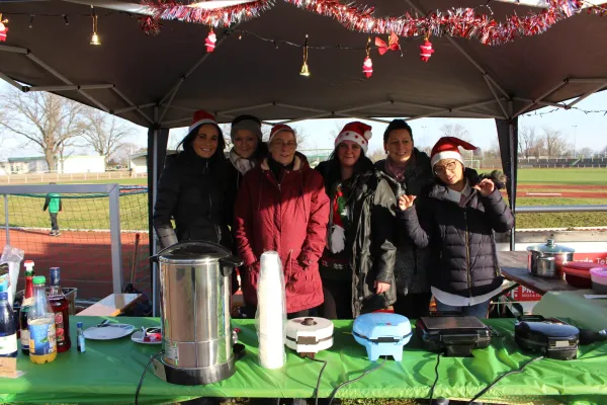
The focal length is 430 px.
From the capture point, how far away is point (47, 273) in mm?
6430

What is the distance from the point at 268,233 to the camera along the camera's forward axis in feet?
6.40

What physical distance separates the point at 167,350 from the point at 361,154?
146 cm

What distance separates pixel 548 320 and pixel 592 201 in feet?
63.7

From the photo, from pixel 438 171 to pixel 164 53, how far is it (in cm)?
203

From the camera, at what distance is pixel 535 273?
2453 mm

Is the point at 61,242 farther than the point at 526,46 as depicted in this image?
Yes

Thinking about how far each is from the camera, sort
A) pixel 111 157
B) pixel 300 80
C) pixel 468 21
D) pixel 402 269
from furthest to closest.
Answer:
pixel 111 157, pixel 300 80, pixel 402 269, pixel 468 21

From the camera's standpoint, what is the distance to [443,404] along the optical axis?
1850 mm

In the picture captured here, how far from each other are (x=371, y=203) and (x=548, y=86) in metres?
2.23

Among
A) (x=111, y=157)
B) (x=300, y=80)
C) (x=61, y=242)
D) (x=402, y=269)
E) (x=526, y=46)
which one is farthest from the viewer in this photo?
(x=111, y=157)

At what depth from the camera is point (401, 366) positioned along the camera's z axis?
1335 mm

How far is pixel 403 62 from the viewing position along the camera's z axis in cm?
309

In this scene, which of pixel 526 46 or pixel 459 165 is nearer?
pixel 459 165

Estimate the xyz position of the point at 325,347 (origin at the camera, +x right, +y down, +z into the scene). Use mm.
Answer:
(71, 476, 1401)

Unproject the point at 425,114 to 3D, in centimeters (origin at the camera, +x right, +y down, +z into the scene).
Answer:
(130, -93, 454)

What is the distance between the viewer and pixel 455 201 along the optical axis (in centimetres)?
201

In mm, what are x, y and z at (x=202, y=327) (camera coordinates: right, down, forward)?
(-288, 357, 1223)

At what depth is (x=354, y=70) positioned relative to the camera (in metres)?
3.32

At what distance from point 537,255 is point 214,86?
2.78 meters

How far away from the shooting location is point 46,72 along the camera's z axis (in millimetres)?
2904

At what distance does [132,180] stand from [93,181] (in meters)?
3.18

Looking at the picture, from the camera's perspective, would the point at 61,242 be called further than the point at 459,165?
Yes
